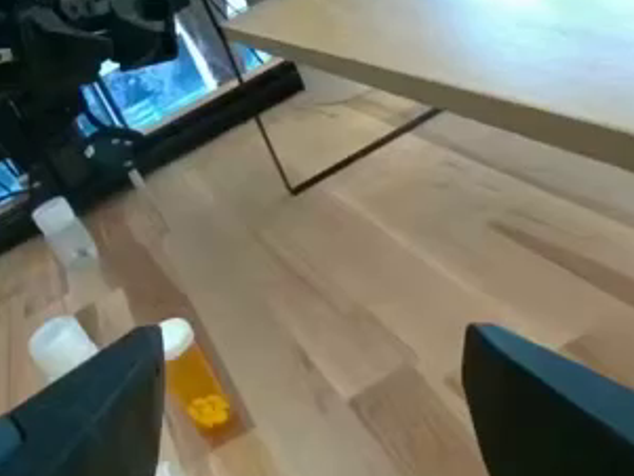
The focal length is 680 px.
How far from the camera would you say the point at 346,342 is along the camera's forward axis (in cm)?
38.2

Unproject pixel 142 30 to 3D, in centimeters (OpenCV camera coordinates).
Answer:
(-13.6, -16.0, 51.5)

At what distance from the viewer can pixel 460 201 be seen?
0.460 m

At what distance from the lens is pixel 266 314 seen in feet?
1.414

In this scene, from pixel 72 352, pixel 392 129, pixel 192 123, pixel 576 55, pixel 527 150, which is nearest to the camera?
pixel 576 55

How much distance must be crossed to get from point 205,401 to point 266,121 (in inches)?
17.46

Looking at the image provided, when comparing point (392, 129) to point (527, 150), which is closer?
point (527, 150)

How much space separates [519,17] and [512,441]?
213 mm

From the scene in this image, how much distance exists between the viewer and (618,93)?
0.188 meters

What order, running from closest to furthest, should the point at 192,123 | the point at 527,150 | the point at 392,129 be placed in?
the point at 527,150 → the point at 392,129 → the point at 192,123

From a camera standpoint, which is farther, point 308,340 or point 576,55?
point 308,340

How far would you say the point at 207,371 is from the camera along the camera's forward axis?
34.3 cm

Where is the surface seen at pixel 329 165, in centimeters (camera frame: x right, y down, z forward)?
(0.9, -6.1, 57.9)

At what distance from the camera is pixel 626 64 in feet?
0.661

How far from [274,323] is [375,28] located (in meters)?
0.186

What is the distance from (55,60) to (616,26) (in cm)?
41.6

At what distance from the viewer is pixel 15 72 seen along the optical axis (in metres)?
0.507

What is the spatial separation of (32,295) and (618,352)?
1.559ft

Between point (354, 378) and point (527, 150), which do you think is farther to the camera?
point (527, 150)

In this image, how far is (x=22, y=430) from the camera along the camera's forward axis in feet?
0.222

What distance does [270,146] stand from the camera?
644mm

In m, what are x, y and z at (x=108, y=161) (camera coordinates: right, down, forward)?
(-0.227, -0.083, 0.721)

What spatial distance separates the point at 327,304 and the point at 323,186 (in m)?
0.159
